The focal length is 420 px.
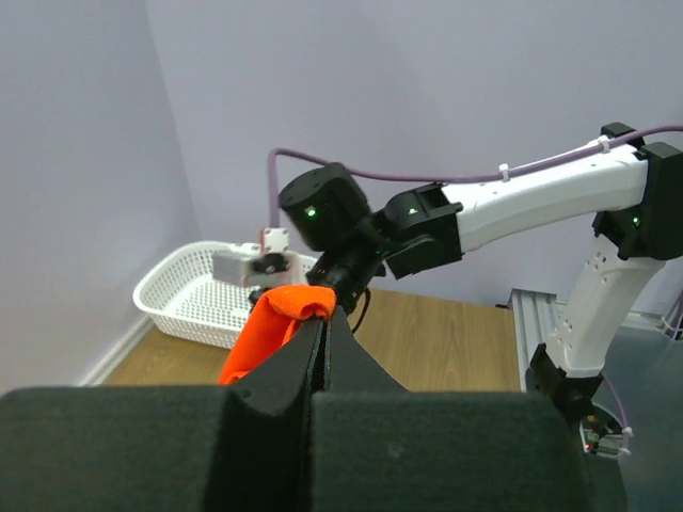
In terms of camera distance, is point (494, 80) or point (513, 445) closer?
point (513, 445)

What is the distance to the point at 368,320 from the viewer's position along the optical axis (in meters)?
0.858

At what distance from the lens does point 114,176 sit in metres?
0.739

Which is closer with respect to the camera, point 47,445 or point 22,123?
point 47,445

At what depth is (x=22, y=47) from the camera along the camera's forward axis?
556mm

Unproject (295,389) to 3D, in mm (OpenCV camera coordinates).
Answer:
(-9, 23, 76)

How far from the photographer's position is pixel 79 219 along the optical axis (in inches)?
26.80

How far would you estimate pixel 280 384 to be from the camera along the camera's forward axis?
7.9cm

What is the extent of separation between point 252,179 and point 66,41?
39.0cm

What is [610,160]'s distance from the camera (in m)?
0.388

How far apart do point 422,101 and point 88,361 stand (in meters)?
0.752

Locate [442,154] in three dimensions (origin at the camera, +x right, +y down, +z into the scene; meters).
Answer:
(0.182, -0.201, 0.777)

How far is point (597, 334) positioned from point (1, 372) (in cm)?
80.7

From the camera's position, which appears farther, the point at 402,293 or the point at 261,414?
the point at 402,293

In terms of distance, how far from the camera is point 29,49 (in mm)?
564

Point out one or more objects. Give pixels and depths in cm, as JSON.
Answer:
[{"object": "basket", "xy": [197, 303], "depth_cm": 89.1}]

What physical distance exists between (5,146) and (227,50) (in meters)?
0.393

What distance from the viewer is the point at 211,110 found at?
0.834 m
